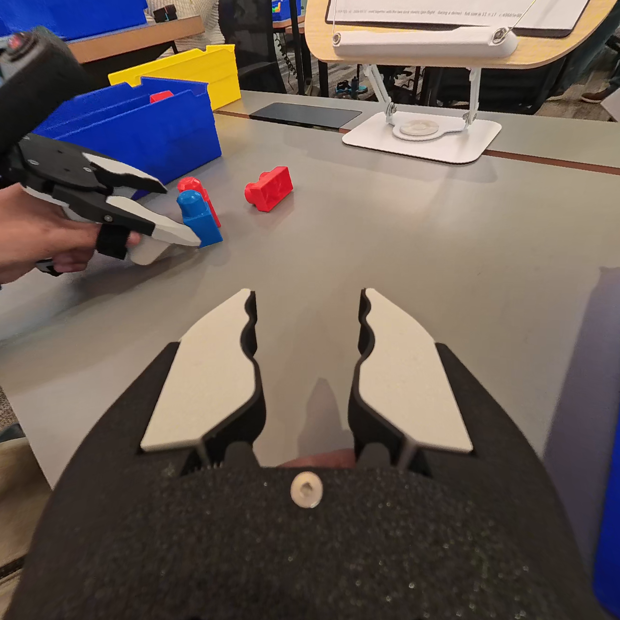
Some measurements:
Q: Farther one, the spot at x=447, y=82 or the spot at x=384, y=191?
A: The spot at x=447, y=82.
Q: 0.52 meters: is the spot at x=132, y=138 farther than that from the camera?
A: No.
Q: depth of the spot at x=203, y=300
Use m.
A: 0.26 meters.
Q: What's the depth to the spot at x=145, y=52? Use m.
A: 0.67 meters.
